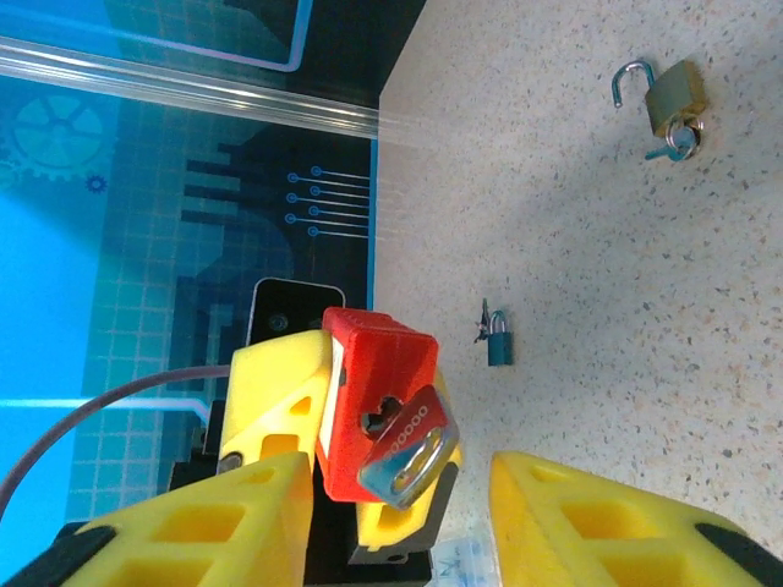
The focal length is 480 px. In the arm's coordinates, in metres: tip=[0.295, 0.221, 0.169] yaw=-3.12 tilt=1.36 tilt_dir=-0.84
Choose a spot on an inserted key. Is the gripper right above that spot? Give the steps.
Inserted key: pixel (415, 451)
Going straight down, the gripper lands at: (400, 476)
Offset right in the image: about 0.007 m
Offset up in the image: about 0.004 m
Image right, in the arm's axes = (cos(yaw), sin(yaw)) = (cos(-3.12), sin(-3.12)) = (-1.000, -0.022)
Image up, in the arm's axes = (-sin(yaw), cos(yaw)) = (0.022, -1.000)
Move = offset right * image right + offset up * image up = 0.007 * (-1.000, -0.022) + 0.004 * (0.022, -1.000) = (-0.007, -0.004) m
Target = tip + move = (0.295, 0.221) + (-0.007, -0.004) = (0.288, 0.217) m
Length of the move = sqrt((-0.007)^2 + (-0.004)^2) = 0.008 m
Lined up (within 0.02 m)? 0.008 < 0.02, so yes
